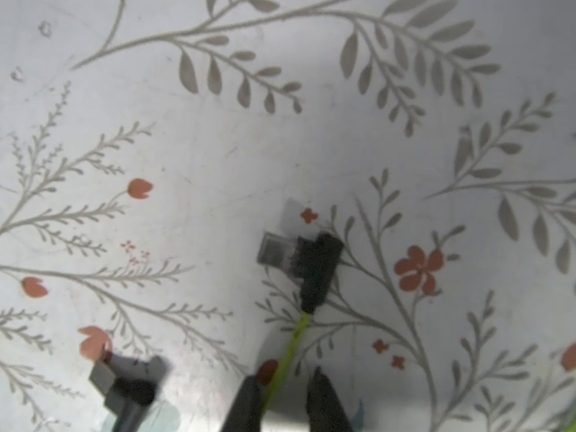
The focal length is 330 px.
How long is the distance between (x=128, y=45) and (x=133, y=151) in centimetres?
2.6

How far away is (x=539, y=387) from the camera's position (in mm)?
91

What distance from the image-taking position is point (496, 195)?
0.085m

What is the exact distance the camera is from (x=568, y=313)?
88mm

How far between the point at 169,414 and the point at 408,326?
7.5 cm

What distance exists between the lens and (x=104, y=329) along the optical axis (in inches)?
3.89

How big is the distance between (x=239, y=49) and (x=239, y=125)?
18 millimetres

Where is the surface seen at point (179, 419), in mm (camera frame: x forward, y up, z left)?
(101, -57, 33)

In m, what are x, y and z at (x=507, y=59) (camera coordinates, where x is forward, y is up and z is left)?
(0.081, 0.036, -0.054)

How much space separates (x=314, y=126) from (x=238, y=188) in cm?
2.6

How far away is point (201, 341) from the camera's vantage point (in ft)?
0.318

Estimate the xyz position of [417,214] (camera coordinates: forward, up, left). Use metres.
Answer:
(0.087, 0.000, -0.034)

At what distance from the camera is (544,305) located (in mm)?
88

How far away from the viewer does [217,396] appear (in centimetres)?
9.9

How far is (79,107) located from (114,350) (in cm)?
6.6

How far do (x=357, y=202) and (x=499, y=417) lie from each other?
0.070 m

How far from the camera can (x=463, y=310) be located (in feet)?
0.295

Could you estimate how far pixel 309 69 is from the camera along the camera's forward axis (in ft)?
0.277
